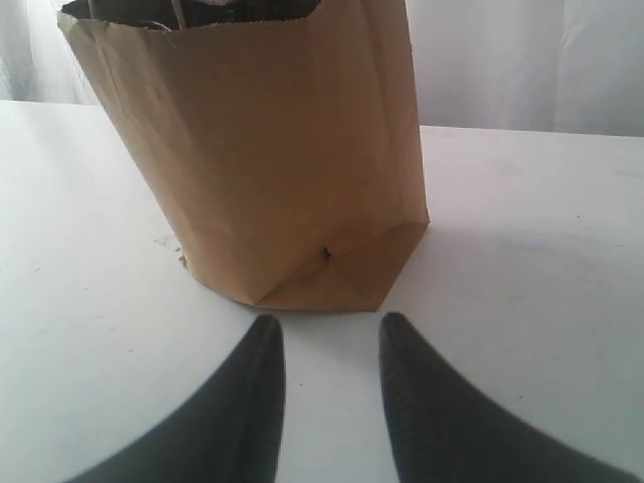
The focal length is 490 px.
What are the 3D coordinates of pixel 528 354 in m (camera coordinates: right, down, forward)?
(0.142, 0.092, 0.342)

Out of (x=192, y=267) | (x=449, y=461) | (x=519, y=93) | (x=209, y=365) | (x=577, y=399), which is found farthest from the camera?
(x=519, y=93)

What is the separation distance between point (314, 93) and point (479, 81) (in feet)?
1.688

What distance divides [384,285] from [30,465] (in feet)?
0.895

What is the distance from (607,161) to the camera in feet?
1.841

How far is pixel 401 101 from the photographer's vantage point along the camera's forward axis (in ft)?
1.161

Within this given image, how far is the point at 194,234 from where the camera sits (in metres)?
0.374

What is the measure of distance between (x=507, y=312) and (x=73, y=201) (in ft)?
1.731

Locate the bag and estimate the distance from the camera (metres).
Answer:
(271, 151), 0.302 metres

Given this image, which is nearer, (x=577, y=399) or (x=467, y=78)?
(x=577, y=399)

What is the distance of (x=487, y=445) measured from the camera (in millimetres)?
65

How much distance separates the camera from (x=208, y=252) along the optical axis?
1.256 ft

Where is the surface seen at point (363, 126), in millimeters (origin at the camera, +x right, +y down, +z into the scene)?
(28, -62, 327)

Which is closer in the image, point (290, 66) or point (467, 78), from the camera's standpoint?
point (290, 66)

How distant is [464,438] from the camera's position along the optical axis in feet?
0.220

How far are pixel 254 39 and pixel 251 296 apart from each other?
8.39 inches

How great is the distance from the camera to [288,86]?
279mm

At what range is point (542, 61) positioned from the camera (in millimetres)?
677
